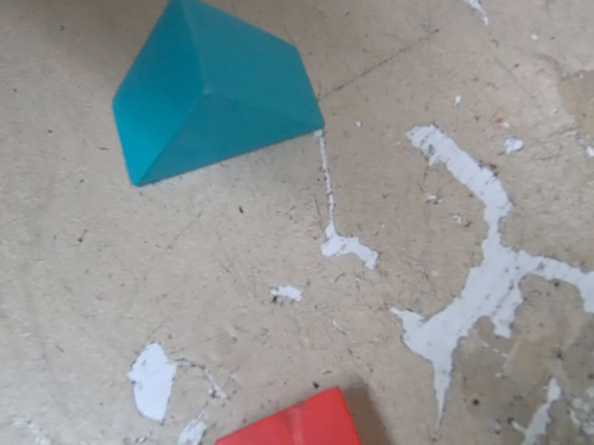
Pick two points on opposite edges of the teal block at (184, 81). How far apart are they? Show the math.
Actual span ≈ 5.6 cm
Opposite edges: (112, 105), (294, 47)
Span in the image = sqrt((294 - 112)^2 + (105 - 47)^2) = 191 px
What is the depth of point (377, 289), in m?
0.13
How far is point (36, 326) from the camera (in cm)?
12.4
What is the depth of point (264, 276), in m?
0.13
